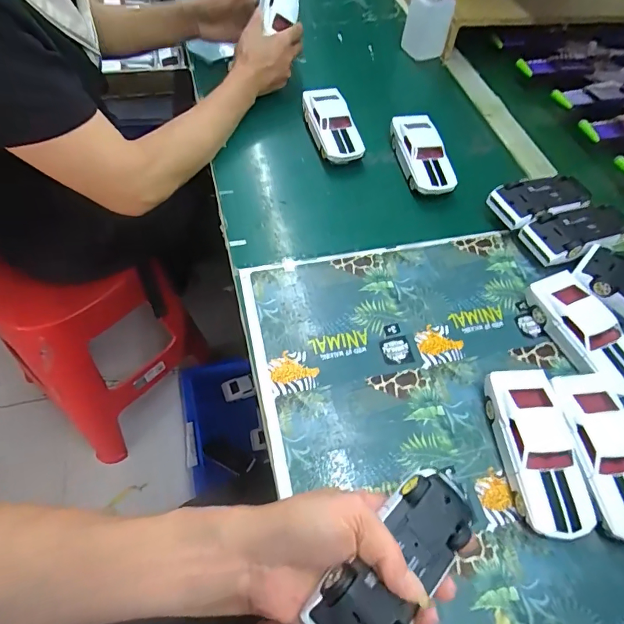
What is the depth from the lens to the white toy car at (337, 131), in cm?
57.1
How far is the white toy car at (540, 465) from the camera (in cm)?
35.9
